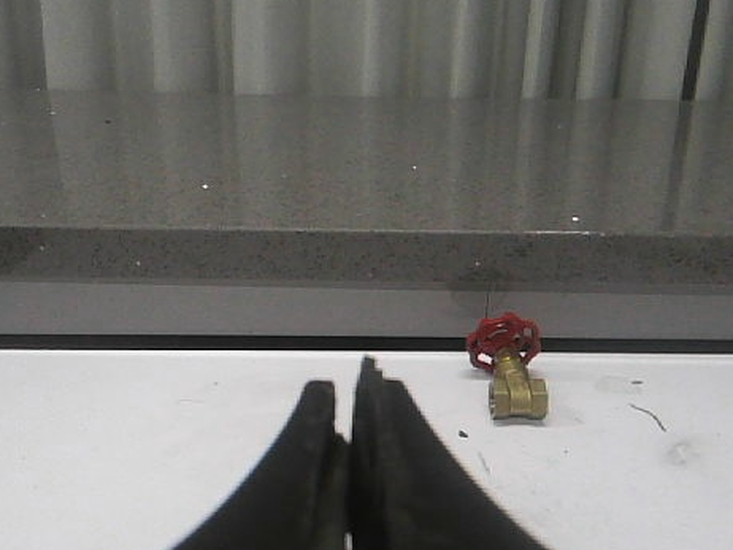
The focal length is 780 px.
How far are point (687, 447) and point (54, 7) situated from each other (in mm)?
940

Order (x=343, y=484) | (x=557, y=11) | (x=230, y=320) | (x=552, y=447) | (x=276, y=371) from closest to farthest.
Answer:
(x=343, y=484) → (x=552, y=447) → (x=276, y=371) → (x=230, y=320) → (x=557, y=11)

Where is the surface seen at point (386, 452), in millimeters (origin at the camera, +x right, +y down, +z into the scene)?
(2, 21, 94)

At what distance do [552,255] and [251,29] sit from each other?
24.38 inches

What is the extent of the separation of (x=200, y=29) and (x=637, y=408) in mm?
801

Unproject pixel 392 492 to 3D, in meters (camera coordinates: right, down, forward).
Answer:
(0.003, 0.023, 0.085)

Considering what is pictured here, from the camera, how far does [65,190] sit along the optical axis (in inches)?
24.95

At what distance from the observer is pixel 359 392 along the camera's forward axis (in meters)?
0.122

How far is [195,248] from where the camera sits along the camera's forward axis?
557 millimetres

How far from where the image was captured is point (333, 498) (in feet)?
0.303

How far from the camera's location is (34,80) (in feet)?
3.632

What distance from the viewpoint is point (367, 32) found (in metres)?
1.014

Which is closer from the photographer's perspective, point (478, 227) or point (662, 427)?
point (662, 427)

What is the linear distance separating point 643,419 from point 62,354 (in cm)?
40.4

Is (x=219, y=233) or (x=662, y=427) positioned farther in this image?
(x=219, y=233)

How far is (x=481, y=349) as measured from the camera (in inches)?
21.24

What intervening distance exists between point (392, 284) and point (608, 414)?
6.81 inches

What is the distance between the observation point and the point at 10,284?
568mm

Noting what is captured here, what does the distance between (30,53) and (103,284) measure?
2.199ft

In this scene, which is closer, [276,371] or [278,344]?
[276,371]

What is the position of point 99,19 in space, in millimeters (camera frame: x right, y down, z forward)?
(-367, -350, 1062)

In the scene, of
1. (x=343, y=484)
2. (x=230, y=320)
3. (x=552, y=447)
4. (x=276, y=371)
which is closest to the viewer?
(x=343, y=484)

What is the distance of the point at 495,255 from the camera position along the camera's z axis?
563 mm
